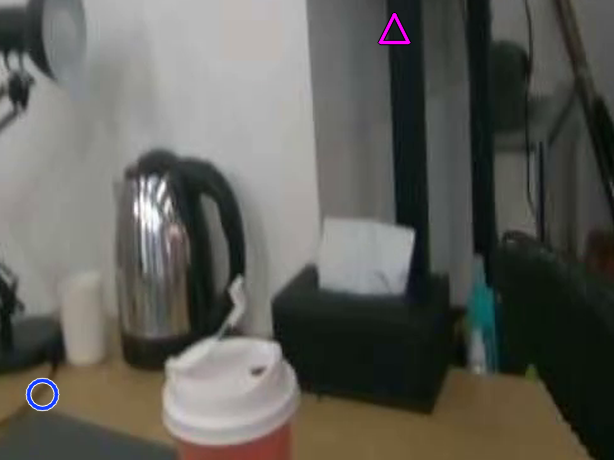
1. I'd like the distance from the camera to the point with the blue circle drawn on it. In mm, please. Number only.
839
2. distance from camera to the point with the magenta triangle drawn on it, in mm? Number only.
899
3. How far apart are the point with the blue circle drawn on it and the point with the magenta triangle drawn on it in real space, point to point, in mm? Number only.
641
